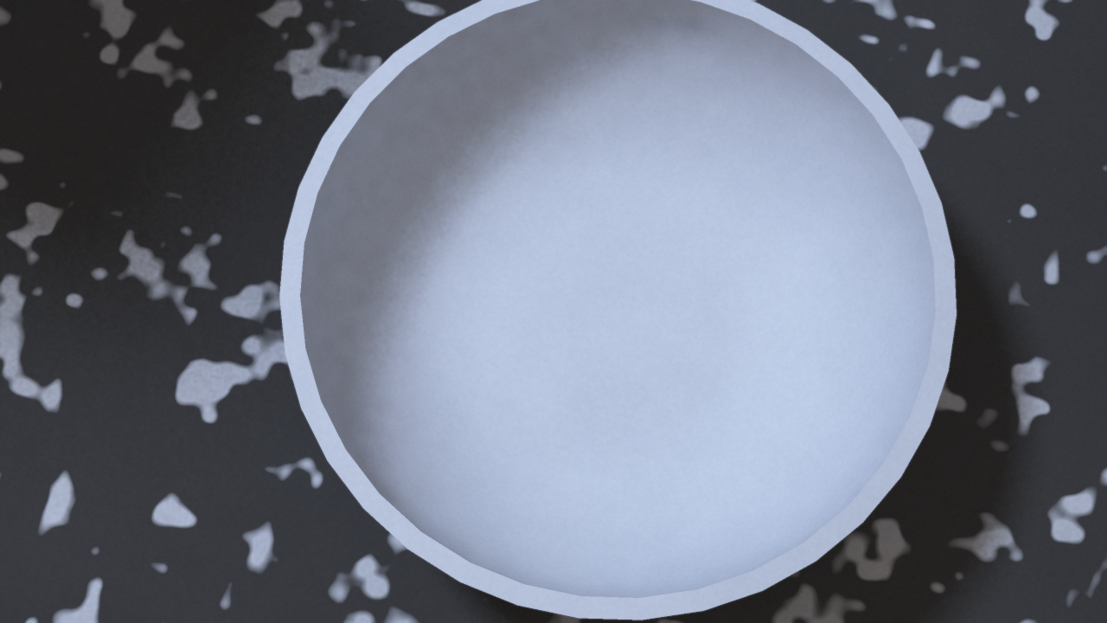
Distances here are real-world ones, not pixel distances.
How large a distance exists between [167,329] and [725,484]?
0.10 meters

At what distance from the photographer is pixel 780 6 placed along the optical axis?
274 millimetres

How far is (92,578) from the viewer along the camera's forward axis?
248mm

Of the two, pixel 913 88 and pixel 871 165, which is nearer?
pixel 871 165

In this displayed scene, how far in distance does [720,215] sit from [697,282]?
0.01 metres

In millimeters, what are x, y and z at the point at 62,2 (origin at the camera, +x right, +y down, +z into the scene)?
(-87, -55, 276)

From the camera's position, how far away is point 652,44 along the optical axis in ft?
0.82

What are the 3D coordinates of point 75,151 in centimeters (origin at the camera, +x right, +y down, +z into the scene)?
(-8.2, -2.7, 26.8)

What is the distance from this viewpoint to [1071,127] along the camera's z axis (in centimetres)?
26.7

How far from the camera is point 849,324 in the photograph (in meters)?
0.25

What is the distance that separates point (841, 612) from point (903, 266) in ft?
0.18

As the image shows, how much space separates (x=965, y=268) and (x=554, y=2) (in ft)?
0.27

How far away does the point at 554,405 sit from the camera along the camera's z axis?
0.822 feet

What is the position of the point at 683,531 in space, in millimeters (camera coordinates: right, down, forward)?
(20, 34, 239)

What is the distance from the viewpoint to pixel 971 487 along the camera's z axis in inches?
9.85

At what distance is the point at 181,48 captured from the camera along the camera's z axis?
0.897 ft

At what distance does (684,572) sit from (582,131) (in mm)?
76

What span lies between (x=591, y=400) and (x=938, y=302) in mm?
57

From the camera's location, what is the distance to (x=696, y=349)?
25.3 cm

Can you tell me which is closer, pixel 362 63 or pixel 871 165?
pixel 871 165
